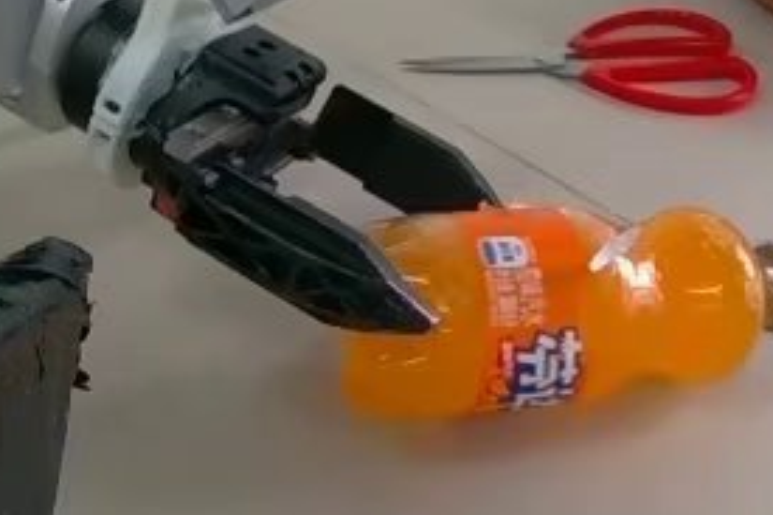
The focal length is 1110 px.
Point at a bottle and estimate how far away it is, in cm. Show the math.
Pixel: (569, 305)
Endpoints: (574, 208), (593, 401)
Size in the image = sqrt((593 - 574)**2 + (401 - 208)**2) = 194 px
True size ~ 5.6 cm
Depth = focal length * true size / size in the image = 1110 * 5.6 / 194 = 32.0 cm
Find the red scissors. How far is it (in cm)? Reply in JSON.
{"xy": [631, 52], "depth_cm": 52.3}
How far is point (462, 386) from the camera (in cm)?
30.6
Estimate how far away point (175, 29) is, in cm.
32.1
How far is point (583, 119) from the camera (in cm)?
48.0
